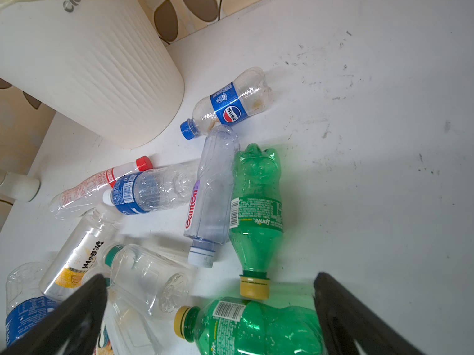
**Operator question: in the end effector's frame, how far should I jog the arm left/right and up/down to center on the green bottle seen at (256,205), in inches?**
Move the gripper 2.0 inches right and 1.9 inches down.

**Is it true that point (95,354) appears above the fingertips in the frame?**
No.

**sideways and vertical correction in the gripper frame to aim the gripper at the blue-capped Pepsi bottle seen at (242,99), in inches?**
You'd move 1.9 inches right and 1.3 inches up.

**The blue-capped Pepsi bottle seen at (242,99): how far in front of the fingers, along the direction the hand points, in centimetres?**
About 25.6 centimetres along the axis.

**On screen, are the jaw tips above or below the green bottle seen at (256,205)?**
The jaw tips appear below the green bottle seen at (256,205) in the image.

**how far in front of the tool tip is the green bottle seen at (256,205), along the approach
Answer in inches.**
About 4.7 inches, forward only.

